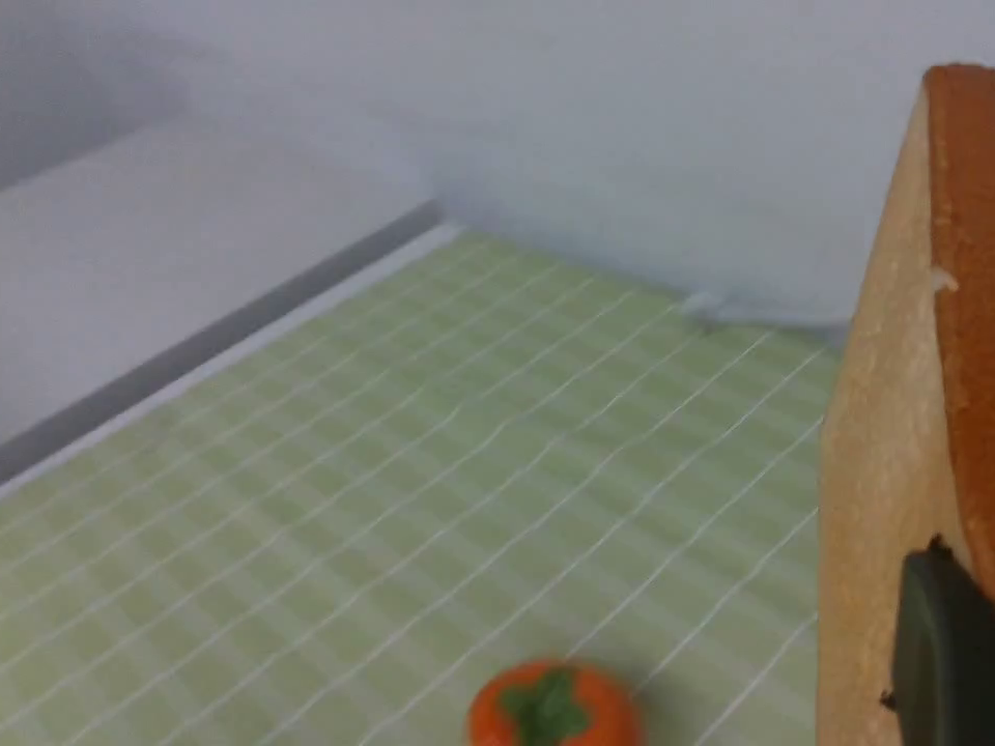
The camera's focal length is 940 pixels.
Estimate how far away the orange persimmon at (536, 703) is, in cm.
52.0
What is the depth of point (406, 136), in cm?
94.0
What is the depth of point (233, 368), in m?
0.84
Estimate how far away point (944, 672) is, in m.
0.09
